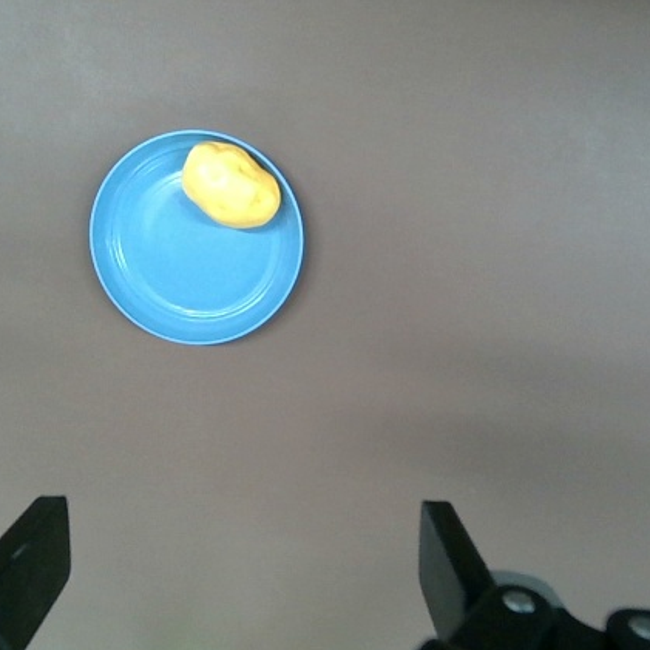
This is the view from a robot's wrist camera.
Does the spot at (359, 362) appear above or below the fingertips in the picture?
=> above
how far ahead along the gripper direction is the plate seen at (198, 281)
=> about 41.7 centimetres
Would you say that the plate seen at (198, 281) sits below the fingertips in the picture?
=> no
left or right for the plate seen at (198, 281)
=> left
